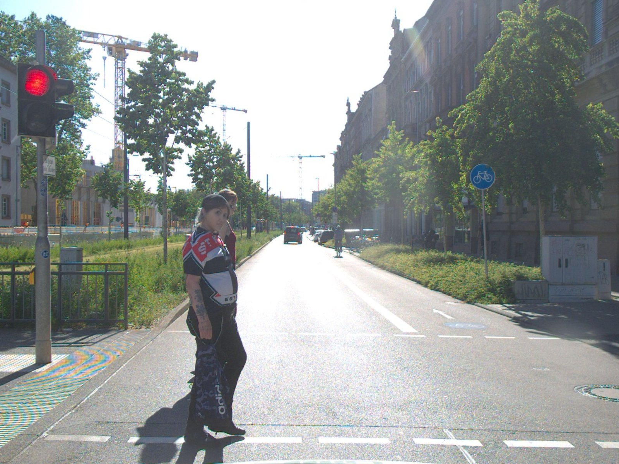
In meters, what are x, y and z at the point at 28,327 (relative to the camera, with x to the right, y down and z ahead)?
(-4.27, 1.38, 9.44)

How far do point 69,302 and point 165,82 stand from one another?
7007 mm

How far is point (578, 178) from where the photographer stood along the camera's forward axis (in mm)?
14702

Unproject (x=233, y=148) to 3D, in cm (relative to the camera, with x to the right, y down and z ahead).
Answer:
(-328, -344, 2688)

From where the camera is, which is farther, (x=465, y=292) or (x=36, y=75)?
(x=465, y=292)

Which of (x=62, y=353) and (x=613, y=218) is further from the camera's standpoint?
(x=613, y=218)

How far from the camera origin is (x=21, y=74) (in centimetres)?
662

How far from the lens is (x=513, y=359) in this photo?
308 inches

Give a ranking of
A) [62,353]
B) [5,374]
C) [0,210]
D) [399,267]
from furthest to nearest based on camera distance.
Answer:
1. [0,210]
2. [399,267]
3. [62,353]
4. [5,374]

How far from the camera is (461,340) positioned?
9.16 meters

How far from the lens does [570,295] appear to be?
14506 mm

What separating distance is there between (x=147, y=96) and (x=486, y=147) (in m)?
8.80

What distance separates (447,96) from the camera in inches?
1699

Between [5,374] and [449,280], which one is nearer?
[5,374]

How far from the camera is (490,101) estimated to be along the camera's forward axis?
15869 millimetres

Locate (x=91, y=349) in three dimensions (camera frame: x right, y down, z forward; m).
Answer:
(-2.70, 1.40, 7.73)

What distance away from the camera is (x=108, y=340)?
331 inches

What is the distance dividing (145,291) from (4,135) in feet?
161

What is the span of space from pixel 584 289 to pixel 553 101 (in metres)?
4.63

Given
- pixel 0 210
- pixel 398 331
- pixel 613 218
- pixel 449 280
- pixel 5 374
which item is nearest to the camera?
pixel 5 374

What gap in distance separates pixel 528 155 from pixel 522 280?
282cm

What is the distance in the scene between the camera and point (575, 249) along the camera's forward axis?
1447 cm

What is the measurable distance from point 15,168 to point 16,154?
1164 millimetres
